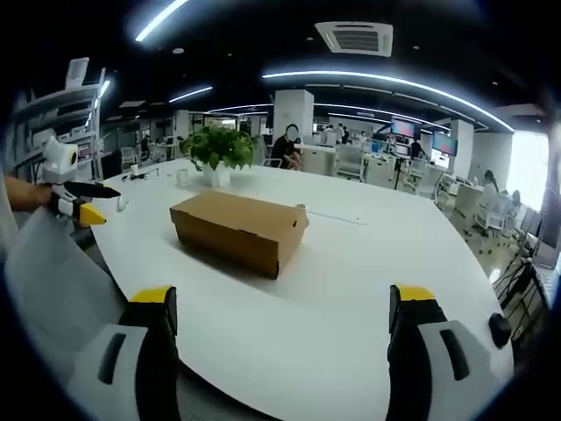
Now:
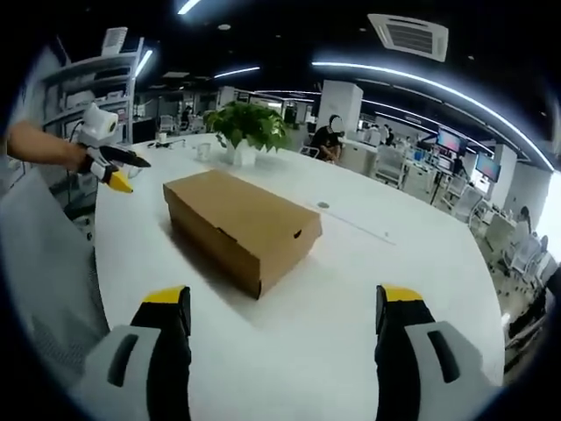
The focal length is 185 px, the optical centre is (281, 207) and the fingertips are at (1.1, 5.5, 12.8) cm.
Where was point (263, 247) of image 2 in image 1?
[276, 236]
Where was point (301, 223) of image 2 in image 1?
[295, 215]
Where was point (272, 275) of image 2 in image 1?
[282, 259]
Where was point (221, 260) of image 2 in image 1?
[238, 256]
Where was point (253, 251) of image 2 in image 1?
[271, 238]
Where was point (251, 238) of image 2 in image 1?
[265, 231]
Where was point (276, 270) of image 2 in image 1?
[285, 254]
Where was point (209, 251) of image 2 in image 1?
[225, 252]
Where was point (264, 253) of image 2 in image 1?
[278, 238]
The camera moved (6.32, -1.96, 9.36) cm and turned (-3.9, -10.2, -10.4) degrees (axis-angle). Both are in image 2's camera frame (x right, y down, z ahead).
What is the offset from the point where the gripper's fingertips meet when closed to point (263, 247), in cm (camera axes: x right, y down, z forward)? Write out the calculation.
Same point in image 1: (276, 236)
Lens distortion: small
Corrected for the turn = (276, 236) rotated by (3.9, 10.2, 10.4) degrees = (305, 225)
Shift in x = 305 − 263 = 42 px
Pixels from centre = 305 − 281 = 24 px
Depth = (focal length × move right − pixels from centre × move ahead) / shift = (185 × 6.32 − 24 × 9.36) / 42 = (1169.2 − 224.64) / 42 = 944.56 / 42 = 22.5 cm
Right of the camera = (x − centre x) × depth / focal length = (263 − 281) × 22.5 / 185 = -2.2 cm
Down from the camera = (y − centre y) × depth / focal length = (247 − 207) × 22.5 / 185 = 4.9 cm
Offset = (right, down, depth) − fingertips = (-2.2, 4.9, 22.5) − (1.1, 5.5, 12.8) = (-3.3, -0.6, 9.7) cm
Between the fingers? no
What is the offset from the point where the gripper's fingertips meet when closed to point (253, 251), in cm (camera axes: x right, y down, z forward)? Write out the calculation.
Same point in image 1: (271, 238)
Lens distortion: small
Corrected for the turn = (271, 238) rotated by (3.9, 10.2, 10.4) degrees = (300, 226)
Shift in x = 300 − 253 = 47 px
Pixels from centre = 300 − 281 = 19 px
Depth = (focal length × move right − pixels from centre × move ahead) / shift = (185 × 6.32 − 19 × 9.36) / 47 = (1169.2 − 177.84) / 47 = 991.36 / 47 = 21.1 cm
Right of the camera = (x − centre x) × depth / focal length = (253 − 281) × 21.1 / 185 = -3.2 cm
Down from the camera = (y − centre y) × depth / focal length = (251 − 207) × 21.1 / 185 = 5.0 cm
Offset = (right, down, depth) − fingertips = (-3.2, 5.0, 21.1) − (1.1, 5.5, 12.8) = (-4.3, -0.5, 8.3) cm
Between the fingers? no
